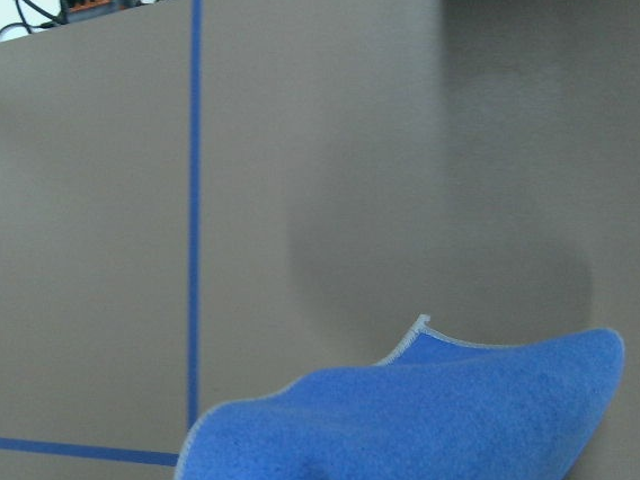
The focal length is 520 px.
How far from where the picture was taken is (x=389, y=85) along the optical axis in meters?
0.39

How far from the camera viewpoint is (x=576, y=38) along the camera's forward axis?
1.170 feet

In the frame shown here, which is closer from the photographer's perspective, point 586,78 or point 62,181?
point 586,78

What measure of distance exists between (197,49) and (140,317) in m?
0.23

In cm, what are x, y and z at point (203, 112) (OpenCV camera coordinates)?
(-9.9, -10.8, 44.0)

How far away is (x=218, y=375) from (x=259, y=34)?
28.0cm

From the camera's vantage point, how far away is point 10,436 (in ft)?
1.50

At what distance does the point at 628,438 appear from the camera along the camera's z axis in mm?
317

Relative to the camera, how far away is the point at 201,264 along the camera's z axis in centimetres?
42.1

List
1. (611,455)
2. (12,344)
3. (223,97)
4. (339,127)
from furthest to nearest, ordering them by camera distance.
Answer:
(12,344) > (223,97) > (339,127) > (611,455)

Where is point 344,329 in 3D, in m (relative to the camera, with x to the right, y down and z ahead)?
(0.018, 0.065, 0.379)

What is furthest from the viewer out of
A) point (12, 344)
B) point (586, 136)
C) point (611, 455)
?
point (12, 344)

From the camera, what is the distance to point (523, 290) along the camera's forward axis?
346 mm

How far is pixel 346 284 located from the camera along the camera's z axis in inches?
15.06

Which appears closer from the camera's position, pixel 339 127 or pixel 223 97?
pixel 339 127

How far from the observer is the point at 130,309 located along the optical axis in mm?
437

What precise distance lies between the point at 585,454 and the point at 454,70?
0.27 meters

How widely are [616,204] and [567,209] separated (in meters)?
0.03

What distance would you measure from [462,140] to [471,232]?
0.217 ft

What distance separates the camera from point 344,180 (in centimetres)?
39.4

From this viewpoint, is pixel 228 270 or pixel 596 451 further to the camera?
pixel 228 270

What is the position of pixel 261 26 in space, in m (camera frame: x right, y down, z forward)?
(-0.048, -0.177, 0.433)

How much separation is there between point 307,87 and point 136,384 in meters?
0.28
